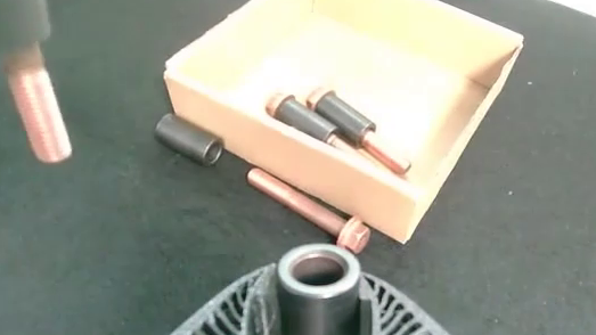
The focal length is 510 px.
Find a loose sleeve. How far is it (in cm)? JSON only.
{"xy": [189, 138], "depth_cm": 28.3}
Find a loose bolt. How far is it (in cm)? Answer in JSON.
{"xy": [303, 205], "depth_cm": 27.0}
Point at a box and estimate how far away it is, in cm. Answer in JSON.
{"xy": [315, 174], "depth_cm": 26.7}
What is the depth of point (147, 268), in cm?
24.8
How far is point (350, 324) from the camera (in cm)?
12.3
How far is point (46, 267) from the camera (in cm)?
24.3
